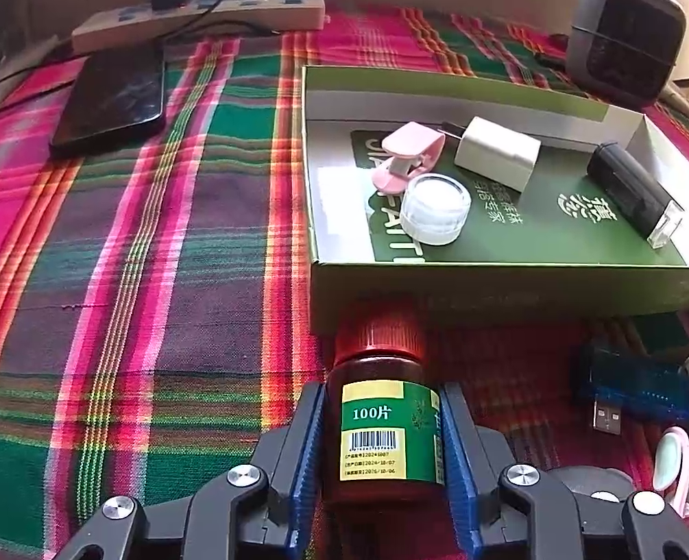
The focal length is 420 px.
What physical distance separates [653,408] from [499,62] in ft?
1.09

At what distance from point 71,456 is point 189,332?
0.06 m

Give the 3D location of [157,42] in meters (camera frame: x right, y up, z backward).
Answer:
(-0.163, 0.201, -0.293)

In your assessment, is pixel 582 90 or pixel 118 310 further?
pixel 582 90

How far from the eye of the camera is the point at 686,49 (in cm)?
40.2

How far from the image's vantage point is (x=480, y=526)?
6.7 cm

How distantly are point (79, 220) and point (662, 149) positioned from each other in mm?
349

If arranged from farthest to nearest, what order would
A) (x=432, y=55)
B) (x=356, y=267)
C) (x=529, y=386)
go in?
1. (x=432, y=55)
2. (x=529, y=386)
3. (x=356, y=267)

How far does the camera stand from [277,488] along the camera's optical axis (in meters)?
0.08

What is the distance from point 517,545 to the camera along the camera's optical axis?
0.06m

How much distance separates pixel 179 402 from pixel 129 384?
0.063 feet

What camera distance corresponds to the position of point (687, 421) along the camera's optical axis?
12.6 cm

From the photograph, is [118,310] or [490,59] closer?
[118,310]

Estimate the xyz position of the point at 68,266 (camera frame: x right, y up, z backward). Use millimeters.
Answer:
(-120, 6, -155)

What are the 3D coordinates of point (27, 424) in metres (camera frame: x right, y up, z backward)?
(-0.112, -0.049, -0.111)

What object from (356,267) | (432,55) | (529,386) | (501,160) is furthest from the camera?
(432,55)

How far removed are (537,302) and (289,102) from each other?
0.617 feet

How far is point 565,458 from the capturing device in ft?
0.39

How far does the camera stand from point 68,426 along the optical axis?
0.11m

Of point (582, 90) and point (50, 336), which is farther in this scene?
point (582, 90)

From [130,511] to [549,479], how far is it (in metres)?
0.09

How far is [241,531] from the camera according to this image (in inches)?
2.67

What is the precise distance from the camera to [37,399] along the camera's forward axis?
0.384ft
